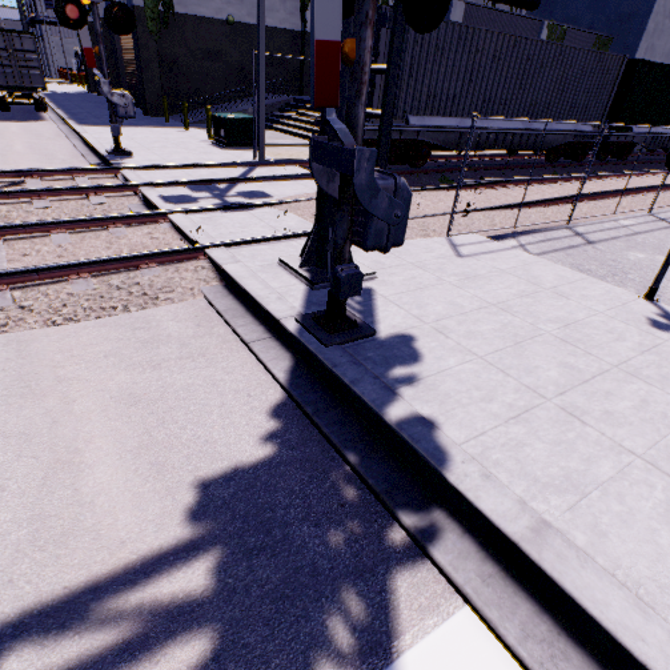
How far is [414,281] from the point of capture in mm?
6356

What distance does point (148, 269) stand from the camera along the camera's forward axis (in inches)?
241

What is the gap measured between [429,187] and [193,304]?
837cm

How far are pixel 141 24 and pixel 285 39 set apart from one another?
8.65 metres

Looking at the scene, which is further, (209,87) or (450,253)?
(209,87)

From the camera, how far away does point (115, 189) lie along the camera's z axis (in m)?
9.54

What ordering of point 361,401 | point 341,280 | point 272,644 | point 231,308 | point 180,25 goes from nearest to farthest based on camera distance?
point 272,644 < point 361,401 < point 341,280 < point 231,308 < point 180,25

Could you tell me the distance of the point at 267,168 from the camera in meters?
13.2

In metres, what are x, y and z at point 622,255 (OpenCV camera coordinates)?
(5.98, -1.65, 9.10)

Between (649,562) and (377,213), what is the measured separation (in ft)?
10.8

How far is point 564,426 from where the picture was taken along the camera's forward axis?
3770 mm

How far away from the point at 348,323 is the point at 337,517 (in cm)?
232

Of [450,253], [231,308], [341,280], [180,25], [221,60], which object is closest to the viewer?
[341,280]

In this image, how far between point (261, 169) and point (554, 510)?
1236 cm

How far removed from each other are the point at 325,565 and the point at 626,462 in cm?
254

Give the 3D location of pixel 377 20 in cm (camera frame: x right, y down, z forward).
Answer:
(47, -348, 485)

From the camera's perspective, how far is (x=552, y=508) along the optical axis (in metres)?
2.99

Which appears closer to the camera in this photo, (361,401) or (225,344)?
(361,401)

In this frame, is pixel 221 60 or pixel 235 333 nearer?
pixel 235 333

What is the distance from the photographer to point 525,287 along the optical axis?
21.5ft

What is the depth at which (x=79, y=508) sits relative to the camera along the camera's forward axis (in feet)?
9.60

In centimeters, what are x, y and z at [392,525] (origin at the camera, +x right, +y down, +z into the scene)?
(41, 138, 305)

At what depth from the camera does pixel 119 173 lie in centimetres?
1109
